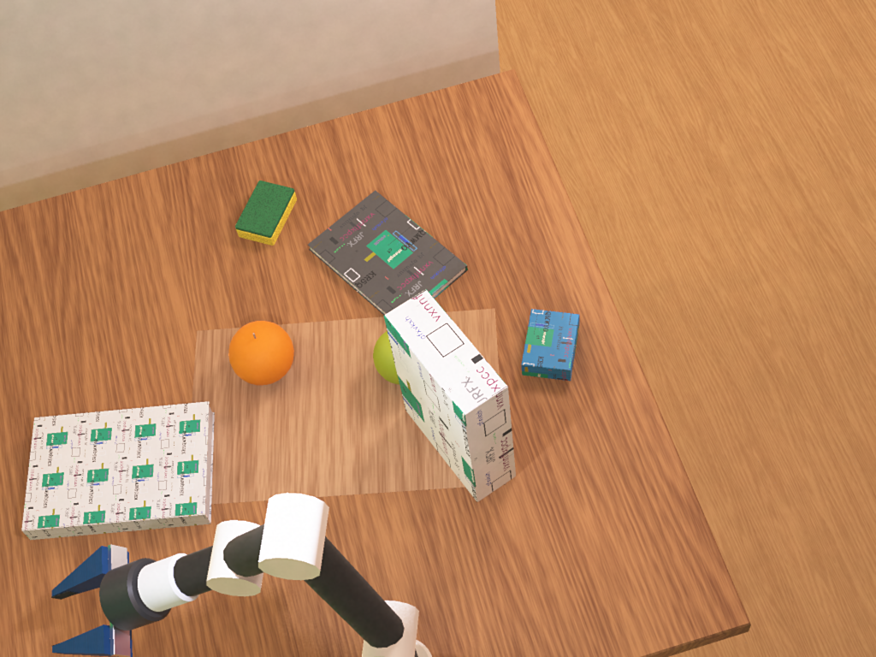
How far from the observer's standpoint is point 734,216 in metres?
2.83

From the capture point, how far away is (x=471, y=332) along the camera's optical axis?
175.4 cm

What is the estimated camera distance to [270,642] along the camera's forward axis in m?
1.56

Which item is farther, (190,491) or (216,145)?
(216,145)

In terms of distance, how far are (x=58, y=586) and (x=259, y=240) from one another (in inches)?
23.09

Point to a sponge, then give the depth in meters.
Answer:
(266, 212), 1.853 meters

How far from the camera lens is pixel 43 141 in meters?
2.02

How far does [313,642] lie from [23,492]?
43.5cm

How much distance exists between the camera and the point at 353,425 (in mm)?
1698

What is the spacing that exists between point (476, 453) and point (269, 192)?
0.56 meters

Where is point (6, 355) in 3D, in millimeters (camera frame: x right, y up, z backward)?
(-584, -36, -1799)

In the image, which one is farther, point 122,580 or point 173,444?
point 173,444

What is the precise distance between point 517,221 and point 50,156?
0.75 m

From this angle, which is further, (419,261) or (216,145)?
(216,145)

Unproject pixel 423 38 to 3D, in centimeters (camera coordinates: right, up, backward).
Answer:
(-2.2, 45.0, -206.0)

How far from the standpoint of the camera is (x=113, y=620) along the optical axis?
1.39 m

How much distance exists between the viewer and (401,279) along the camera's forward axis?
1.79 metres

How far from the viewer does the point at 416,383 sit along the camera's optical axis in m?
1.55
